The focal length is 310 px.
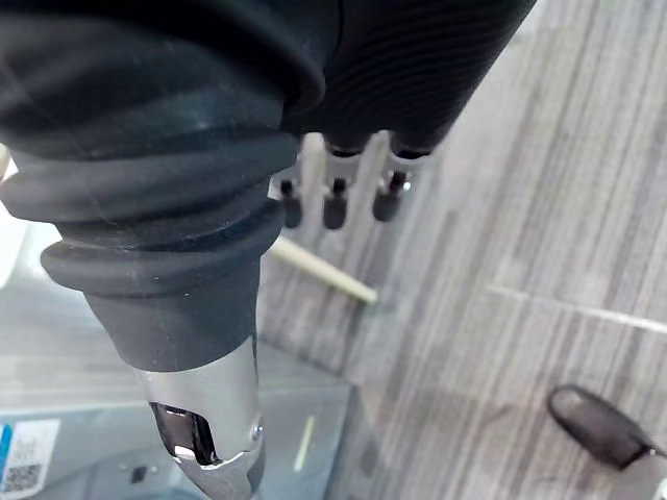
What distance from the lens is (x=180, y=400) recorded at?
0.071m

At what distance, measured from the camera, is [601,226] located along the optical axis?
47.7 centimetres

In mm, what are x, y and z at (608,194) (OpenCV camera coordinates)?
(430, -102, 480)

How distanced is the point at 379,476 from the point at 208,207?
69.3 centimetres

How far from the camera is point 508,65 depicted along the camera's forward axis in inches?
23.98

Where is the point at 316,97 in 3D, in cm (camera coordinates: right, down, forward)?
(-0.2, -3.3, 6.3)

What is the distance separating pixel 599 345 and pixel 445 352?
0.716 feet

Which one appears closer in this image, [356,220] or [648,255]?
[648,255]

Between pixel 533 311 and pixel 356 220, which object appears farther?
pixel 356 220

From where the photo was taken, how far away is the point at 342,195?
173 millimetres

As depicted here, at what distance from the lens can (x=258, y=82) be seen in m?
0.053

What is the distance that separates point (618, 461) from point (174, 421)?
0.594 meters

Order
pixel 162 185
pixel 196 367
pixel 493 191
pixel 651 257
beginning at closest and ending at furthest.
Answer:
1. pixel 162 185
2. pixel 196 367
3. pixel 651 257
4. pixel 493 191

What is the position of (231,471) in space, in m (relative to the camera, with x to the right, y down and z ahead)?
(-0.025, 0.055, 0.083)

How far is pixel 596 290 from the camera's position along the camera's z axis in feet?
1.535

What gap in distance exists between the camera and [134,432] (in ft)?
1.009

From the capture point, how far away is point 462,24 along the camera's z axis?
64 millimetres

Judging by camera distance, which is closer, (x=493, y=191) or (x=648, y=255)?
(x=648, y=255)

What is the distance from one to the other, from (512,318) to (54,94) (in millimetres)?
602

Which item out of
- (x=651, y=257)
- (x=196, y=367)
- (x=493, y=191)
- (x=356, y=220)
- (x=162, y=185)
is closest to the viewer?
(x=162, y=185)

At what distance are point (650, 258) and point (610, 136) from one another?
199mm

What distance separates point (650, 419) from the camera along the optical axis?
40.8cm

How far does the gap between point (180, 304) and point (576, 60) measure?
75.4 cm
